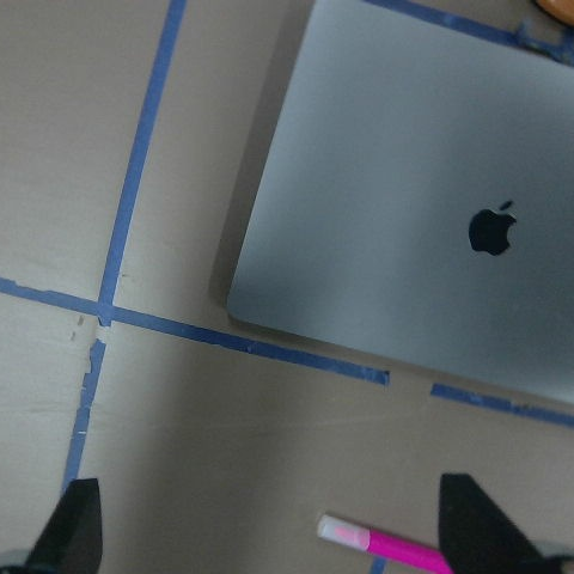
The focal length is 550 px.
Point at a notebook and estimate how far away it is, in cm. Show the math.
Pixel: (435, 203)
Opposite edges: (412, 362), (497, 30)
Size in pixels = √((497 − 412)² + (362 − 30)²) = 343 px
Actual size ≈ 22.4 cm
Distance = focal length × actual size / size in pixels = 550 × 22.4 / 343 = 35.9 cm
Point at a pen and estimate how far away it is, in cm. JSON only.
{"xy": [382, 544], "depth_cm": 40.9}
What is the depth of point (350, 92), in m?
0.35
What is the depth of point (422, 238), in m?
0.37
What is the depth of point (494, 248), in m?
0.37
